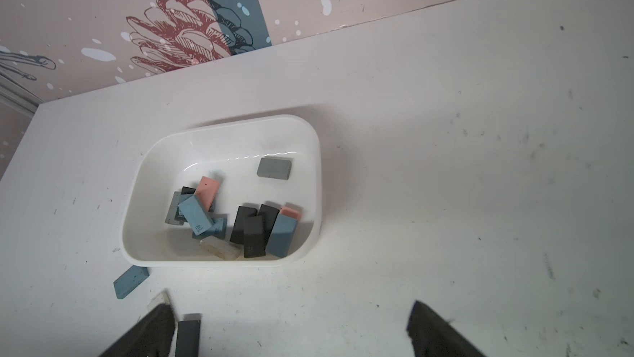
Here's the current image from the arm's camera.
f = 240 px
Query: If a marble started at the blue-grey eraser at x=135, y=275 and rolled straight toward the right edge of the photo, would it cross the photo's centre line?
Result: yes
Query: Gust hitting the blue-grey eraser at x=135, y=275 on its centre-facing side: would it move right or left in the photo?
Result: left
